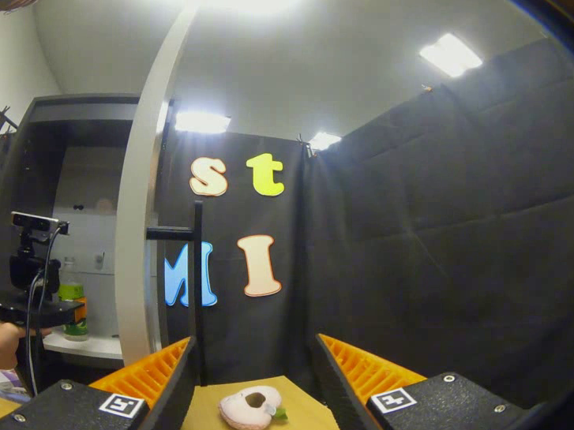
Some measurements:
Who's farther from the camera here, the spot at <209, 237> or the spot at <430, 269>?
The spot at <209, 237>.
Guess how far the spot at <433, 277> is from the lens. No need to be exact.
68 centimetres.
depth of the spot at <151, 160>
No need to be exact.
14 centimetres.
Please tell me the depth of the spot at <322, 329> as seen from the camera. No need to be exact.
97 centimetres.
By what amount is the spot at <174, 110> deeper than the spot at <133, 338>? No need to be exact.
38 centimetres.
